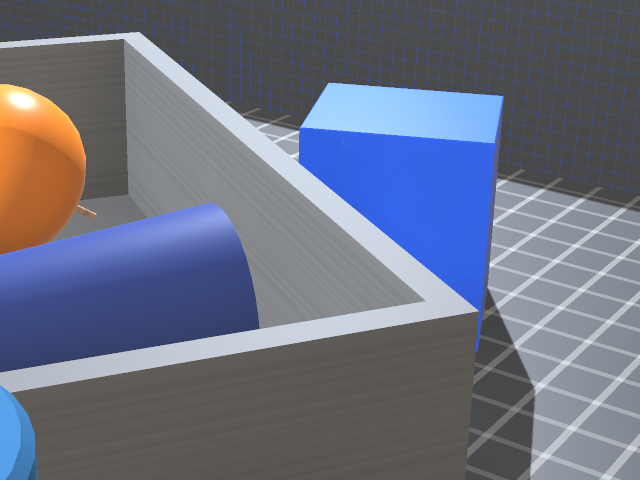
Question: At what distance from the camera does pixel column 333, row 412 appear? Give it in cm. Digits only.
Answer: 32.3

Question: distance from camera to pixel column 17, row 255? Give it in cm. Digits only.
Answer: 38.4

Question: I wonder if pixel column 311, row 311 is further away from the camera than pixel column 457, row 467. Reply YES or NO.
Answer: YES

Question: What's the distance between pixel column 363, row 372 and pixel column 17, row 255? Give it in cm. Digits only.
Answer: 12.0

Question: Work out how far pixel column 267, row 399 is from the camera's viewpoint. Give it in cm. Digits only.
Answer: 31.3

Question: Guess how far pixel column 407, row 305 is from the lens. Give it in cm. Digits only.
Answer: 33.1

